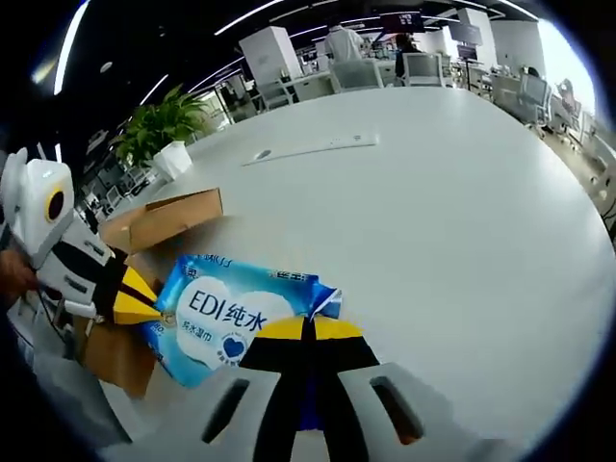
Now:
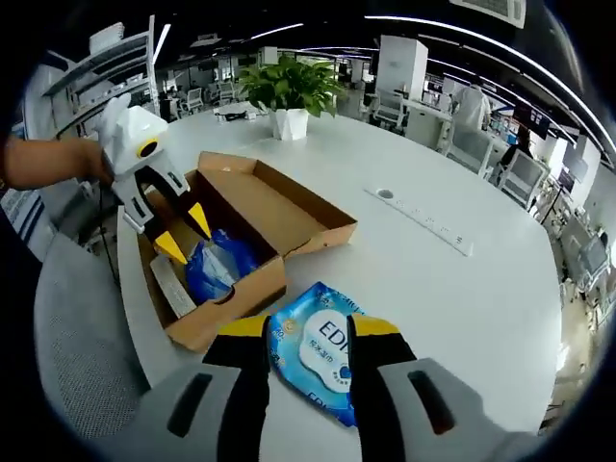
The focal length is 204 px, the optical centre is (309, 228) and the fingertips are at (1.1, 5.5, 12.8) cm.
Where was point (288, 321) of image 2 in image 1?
[167, 314]
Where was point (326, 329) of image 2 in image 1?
[196, 301]
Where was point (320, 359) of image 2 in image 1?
[197, 341]
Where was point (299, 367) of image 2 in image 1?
[187, 362]
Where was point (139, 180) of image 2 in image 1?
[60, 255]
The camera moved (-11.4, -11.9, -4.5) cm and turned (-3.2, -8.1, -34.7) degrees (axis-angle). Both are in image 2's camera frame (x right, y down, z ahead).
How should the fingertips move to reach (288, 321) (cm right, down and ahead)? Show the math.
In image 1: (167, 314)
Lens distortion: too large to triangulate
Depth by eye ≈ 21.7 cm
Right of the camera ≈ -2.4 cm
Down from the camera ≈ 10.9 cm
Offset = (right, down, depth) - fingertips = (-2.4, 10.9, 21.7) - (1.1, 5.5, 12.8) = (-3.5, 5.4, 8.9) cm
Would closing now pinch that exact spot? no
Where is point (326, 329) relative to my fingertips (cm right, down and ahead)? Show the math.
In image 1: (196, 301)
Lens distortion: too large to triangulate
Depth by eye ≈ 21.1 cm
Right of the camera ≈ 2.0 cm
Down from the camera ≈ 11.6 cm
Offset = (right, down, depth) - fingertips = (2.0, 11.6, 21.1) - (1.1, 5.5, 12.8) = (0.9, 6.1, 8.3) cm
Would closing now pinch that exact spot? no
